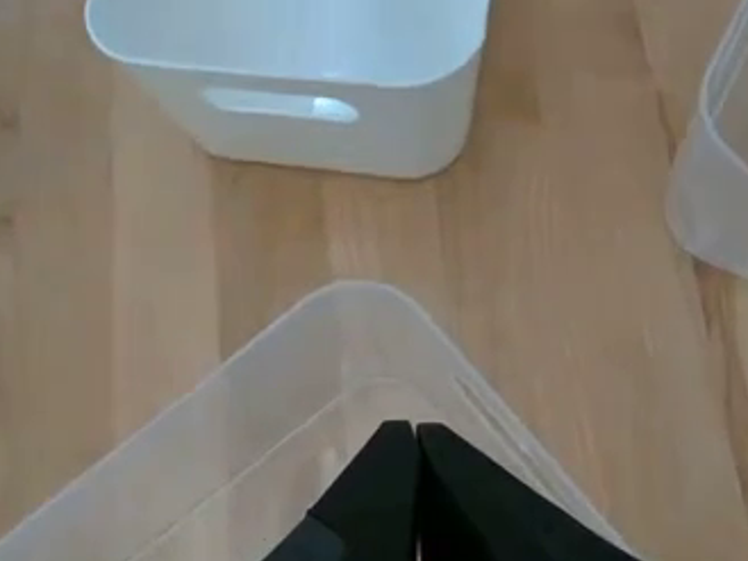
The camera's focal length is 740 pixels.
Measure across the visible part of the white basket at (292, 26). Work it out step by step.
Physical span ~ 13.1 cm
Edge pixels: (101, 48), (480, 48)
Span in the image = 480 - 101 = 379 px
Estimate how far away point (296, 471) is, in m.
0.285
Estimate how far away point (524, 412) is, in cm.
27.8
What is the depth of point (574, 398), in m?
0.276
